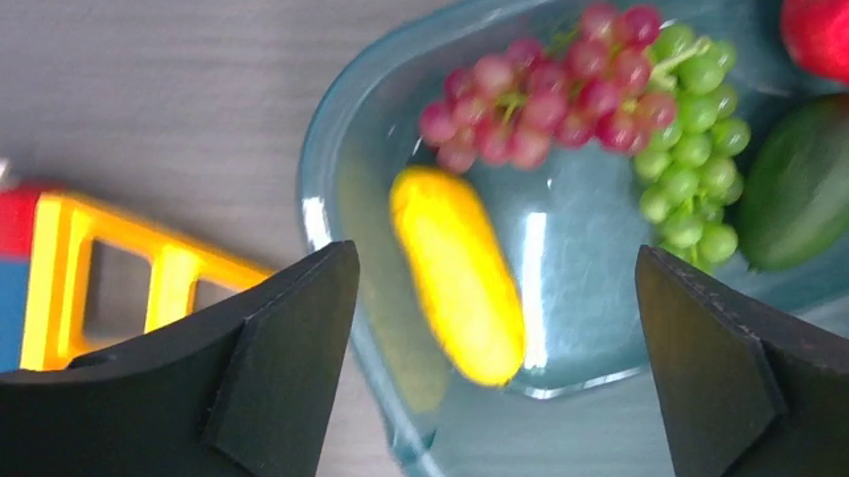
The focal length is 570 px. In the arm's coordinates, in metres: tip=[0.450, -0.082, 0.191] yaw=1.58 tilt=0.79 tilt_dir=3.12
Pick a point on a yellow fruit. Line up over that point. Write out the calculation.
Yellow fruit: pixel (441, 221)
Where the gripper would land: (487, 191)
Offset right in the image ≈ -0.022 m
Offset up in the image ≈ -0.010 m
Image right, in the arm's axes = (cos(yaw), sin(yaw)) = (cos(1.58), sin(1.58)) = (-0.009, 1.000)
Image up, in the arm's axes = (-sin(yaw), cos(yaw)) = (-1.000, -0.009)
Move = offset right × image right + offset up × image up = -0.022 × (-0.009, 1.000) + (-0.010) × (-1.000, -0.009) = (0.010, -0.022) m
New position = tip + move = (0.450, -0.082) + (0.010, -0.022) = (0.460, -0.104) m
Length of the move = √(0.010² + (-0.022)²) = 0.024 m
Lined up before the move (within 0.02 m)? 0.024 ≥ 0.02, so no
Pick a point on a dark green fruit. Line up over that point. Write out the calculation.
Dark green fruit: pixel (821, 161)
Where the gripper would land: (487, 191)
Offset right in the image ≈ 0.158 m
Offset up in the image ≈ 0.020 m
Image right, in the arm's axes = (cos(yaw), sin(yaw)) = (cos(1.58), sin(1.58)) = (-0.009, 1.000)
Image up, in the arm's axes = (-sin(yaw), cos(yaw)) = (-1.000, -0.009)
Move = offset right × image right + offset up × image up = 0.158 × (-0.009, 1.000) + 0.020 × (-1.000, -0.009) = (-0.021, 0.158) m
New position = tip + move = (0.450, -0.082) + (-0.021, 0.158) = (0.429, 0.076) m
Length of the move = √((-0.021)² + 0.158²) = 0.159 m
Lined up before the move (within 0.02 m)? 0.159 ≥ 0.02, so no
